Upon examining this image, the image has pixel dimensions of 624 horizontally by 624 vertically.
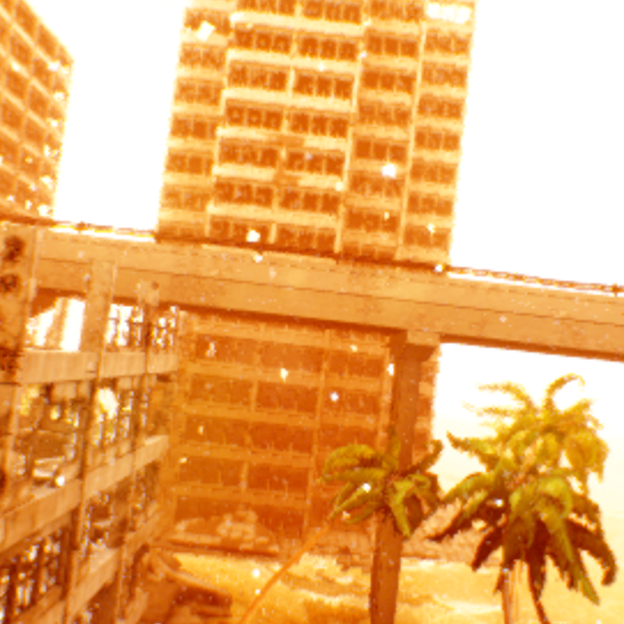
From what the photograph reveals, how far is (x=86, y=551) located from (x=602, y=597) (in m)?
42.2

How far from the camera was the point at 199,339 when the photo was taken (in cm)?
5565

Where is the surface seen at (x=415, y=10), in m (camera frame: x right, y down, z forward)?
(9.09, -26.19, 63.96)

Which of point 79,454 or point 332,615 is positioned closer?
point 79,454

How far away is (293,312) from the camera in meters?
38.1

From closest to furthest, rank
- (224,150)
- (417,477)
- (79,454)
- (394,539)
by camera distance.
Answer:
(79,454) → (417,477) → (394,539) → (224,150)

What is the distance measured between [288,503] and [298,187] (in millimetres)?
23650

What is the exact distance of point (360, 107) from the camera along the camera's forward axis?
210 feet

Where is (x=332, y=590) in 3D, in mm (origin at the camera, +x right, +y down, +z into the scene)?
(1353, 17411, 45826)

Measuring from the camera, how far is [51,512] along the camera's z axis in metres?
16.9

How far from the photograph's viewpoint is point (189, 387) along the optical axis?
181 ft

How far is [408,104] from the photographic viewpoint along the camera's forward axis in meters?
61.3

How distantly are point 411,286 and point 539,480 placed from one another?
11.5m

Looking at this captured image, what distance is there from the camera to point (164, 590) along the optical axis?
32.7 meters

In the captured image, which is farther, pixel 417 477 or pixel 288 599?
pixel 288 599

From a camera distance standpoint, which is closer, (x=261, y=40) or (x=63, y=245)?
(x=63, y=245)

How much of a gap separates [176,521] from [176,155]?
30262 mm

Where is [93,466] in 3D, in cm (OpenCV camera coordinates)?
(-584, 415, 2001)

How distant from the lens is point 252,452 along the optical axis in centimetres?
5482

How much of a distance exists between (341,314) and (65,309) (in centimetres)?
1362

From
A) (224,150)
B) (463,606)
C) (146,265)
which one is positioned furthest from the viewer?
(224,150)

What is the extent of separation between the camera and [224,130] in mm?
56306

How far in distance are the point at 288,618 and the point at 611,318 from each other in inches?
922
